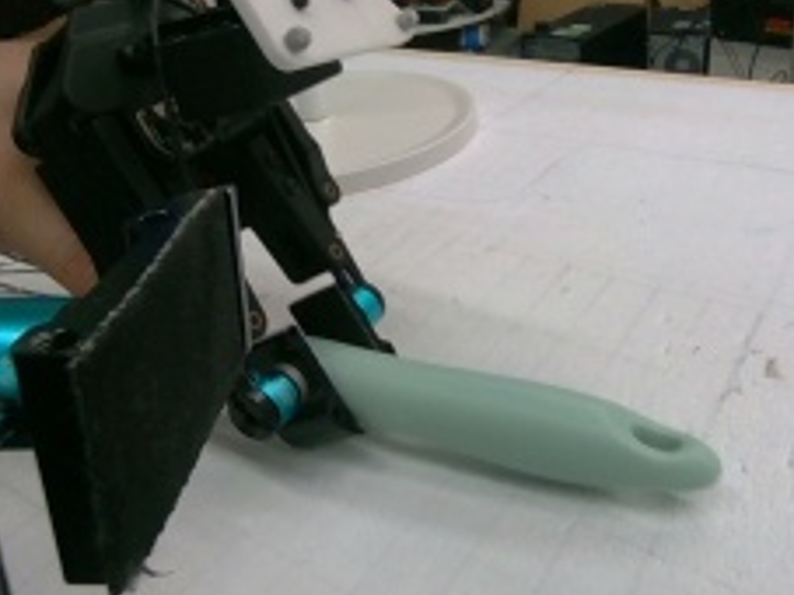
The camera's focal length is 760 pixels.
What's the z-distance of the handle at (536, 428) from the camera? Reply in plain English.
Answer:
From where the picture was taken, the handle at (536, 428) is about 205 millimetres away.
Is the handle at (536, 428) small enough across to fit a 10 millimetres opening?
Answer:
No.
What's the real length of the handle at (536, 428), longest dimension? Reply in plain English.
Answer:
The span of the handle at (536, 428) along its longest direction is 110 millimetres.
